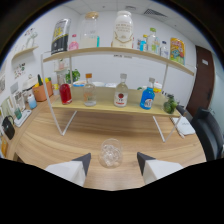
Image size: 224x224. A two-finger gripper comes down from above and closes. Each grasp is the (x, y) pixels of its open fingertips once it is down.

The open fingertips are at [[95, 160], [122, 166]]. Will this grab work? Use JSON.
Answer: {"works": false, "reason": "slips"}

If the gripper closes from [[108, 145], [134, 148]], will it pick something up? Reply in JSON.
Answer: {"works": false, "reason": "finger_hits_object"}

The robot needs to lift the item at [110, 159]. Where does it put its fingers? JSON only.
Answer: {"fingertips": [[96, 152], [125, 155]]}

